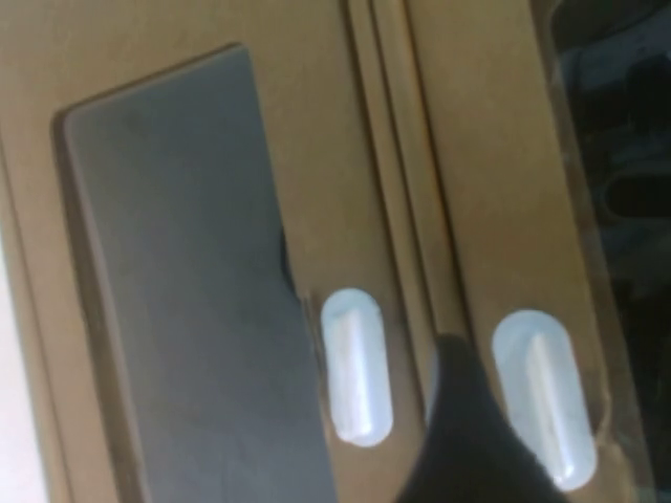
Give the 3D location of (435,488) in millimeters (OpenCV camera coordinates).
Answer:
(11, 24, 67)

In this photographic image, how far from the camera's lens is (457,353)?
104 millimetres

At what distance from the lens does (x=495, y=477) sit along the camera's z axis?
6.9cm

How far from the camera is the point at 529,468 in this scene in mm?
71

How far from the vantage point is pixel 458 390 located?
91mm

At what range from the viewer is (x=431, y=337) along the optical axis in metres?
0.123

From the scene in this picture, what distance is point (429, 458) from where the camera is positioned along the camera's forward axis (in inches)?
2.90

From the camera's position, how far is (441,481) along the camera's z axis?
0.068m

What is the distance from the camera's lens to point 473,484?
67 mm

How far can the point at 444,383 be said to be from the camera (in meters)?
0.094
